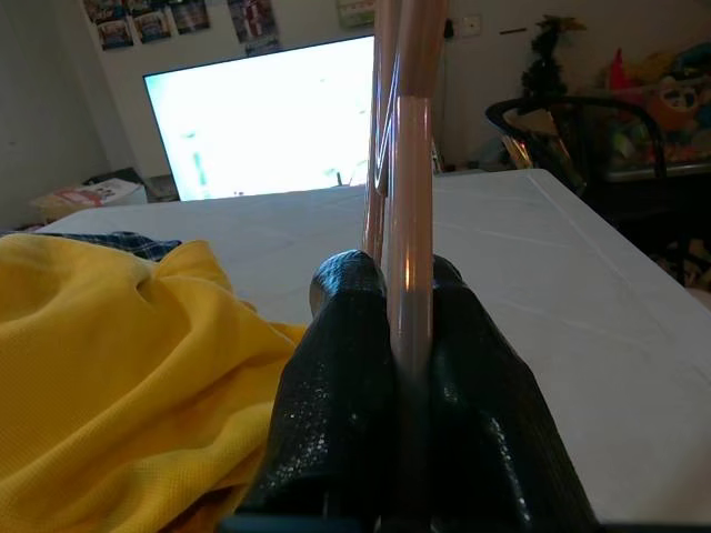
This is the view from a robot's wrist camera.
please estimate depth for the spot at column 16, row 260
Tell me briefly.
Estimated at 0.19 metres.
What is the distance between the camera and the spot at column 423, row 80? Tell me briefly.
Looks like 0.08 metres.
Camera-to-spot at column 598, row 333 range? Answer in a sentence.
It's roughly 0.30 metres from the lens.
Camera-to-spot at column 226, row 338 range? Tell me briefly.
0.16 metres, roughly.
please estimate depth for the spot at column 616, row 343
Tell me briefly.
0.29 metres from the camera.
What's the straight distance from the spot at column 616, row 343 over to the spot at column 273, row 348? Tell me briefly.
Somewhere around 0.23 metres.
